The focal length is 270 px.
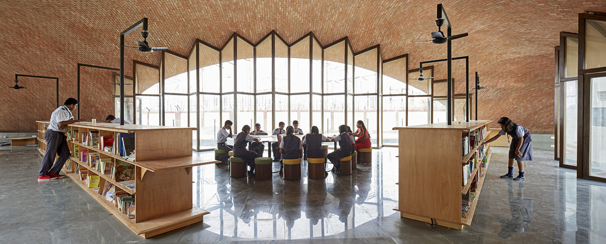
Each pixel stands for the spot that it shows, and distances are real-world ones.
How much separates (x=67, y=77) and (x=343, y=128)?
12.7m

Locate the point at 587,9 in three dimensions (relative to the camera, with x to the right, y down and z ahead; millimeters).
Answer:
(6447, -2534, 6176)

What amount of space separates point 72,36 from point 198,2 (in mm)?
5221

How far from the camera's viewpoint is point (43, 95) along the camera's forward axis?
1262 centimetres

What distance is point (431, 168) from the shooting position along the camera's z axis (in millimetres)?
3408

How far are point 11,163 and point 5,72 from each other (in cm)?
604

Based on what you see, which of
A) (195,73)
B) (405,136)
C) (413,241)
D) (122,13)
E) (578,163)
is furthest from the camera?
(195,73)

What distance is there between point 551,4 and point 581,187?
442 centimetres

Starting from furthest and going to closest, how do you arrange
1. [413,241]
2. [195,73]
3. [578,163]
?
1. [195,73]
2. [578,163]
3. [413,241]

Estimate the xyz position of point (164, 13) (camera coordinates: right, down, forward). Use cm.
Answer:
(-468, -364, 921)

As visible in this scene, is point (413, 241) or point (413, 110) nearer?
point (413, 241)

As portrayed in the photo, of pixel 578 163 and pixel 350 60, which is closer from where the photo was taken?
pixel 578 163

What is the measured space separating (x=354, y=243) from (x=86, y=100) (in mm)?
14439

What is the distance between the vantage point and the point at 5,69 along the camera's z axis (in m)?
11.4

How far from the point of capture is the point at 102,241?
3004mm

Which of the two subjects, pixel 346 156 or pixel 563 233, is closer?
pixel 563 233

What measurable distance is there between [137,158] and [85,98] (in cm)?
1233

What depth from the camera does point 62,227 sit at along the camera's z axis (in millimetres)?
3414

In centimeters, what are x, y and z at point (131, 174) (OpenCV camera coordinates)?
(-242, 75, 385)

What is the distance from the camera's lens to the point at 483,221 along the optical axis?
3584 mm

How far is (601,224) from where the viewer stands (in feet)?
11.5

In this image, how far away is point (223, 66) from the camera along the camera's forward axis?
36.0ft

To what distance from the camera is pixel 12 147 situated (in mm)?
12391
